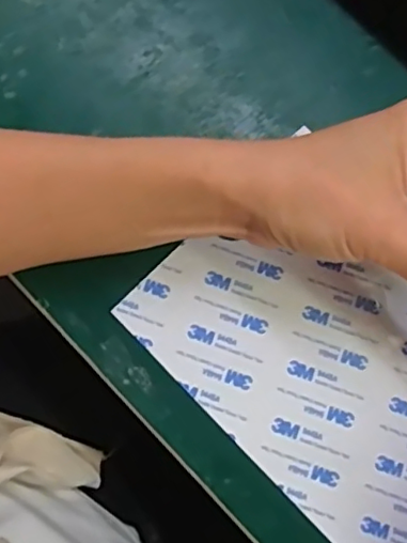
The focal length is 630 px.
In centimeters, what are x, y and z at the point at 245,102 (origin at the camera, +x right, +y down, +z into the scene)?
(2.3, -9.2, 33.2)

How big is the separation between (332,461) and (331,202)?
0.133 meters

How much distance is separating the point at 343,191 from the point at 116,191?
9.3 centimetres

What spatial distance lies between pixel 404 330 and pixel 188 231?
121 millimetres

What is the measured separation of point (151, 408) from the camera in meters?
0.310

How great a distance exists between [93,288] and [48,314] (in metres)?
0.025

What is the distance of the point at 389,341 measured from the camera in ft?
1.011

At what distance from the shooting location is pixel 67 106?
0.337 m

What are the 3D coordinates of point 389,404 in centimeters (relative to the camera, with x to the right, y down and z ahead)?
(8.9, 6.3, 30.4)

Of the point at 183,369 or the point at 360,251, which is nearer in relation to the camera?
the point at 360,251

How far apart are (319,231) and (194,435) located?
12.3 centimetres

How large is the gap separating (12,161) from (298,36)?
6.77 inches

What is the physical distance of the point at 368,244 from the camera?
23.7 cm

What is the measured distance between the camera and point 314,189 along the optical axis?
236 mm

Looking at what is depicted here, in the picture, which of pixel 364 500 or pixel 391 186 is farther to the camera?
pixel 364 500

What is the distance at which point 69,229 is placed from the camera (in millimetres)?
276

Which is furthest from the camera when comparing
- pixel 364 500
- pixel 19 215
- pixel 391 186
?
pixel 364 500

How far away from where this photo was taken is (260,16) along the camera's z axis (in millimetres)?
339

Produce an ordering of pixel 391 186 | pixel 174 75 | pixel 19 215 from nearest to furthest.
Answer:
pixel 391 186, pixel 19 215, pixel 174 75

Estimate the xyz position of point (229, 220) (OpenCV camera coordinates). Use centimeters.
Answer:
(1.1, -2.2, 26.2)

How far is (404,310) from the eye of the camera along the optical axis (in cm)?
31.0

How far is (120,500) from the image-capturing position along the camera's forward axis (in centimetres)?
49.4

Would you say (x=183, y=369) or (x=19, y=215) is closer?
(x=19, y=215)
